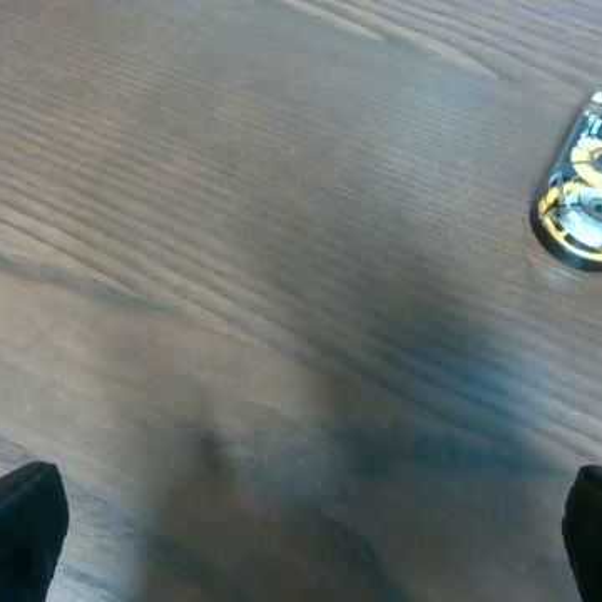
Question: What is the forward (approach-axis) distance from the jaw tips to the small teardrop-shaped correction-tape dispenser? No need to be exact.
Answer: Roughly 14 cm.

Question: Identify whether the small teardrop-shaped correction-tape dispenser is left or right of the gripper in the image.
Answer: Right.

